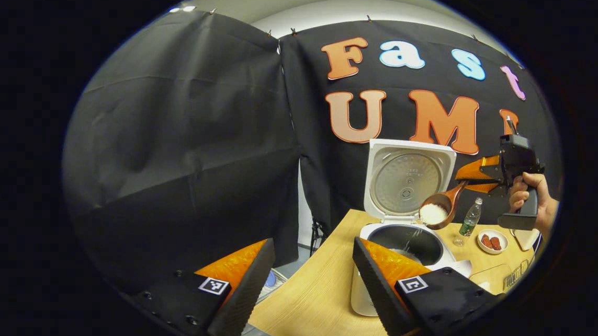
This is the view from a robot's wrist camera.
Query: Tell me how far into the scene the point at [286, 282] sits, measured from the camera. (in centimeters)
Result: About 37 cm.
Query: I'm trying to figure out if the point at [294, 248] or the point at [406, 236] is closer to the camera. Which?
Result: I'd say the point at [406, 236].
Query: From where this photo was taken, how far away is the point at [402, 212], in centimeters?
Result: Roughly 40 cm from the viewpoint.
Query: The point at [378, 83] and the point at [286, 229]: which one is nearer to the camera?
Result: The nearer one is the point at [378, 83].
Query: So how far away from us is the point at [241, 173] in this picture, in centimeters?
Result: Depth: 69 cm.
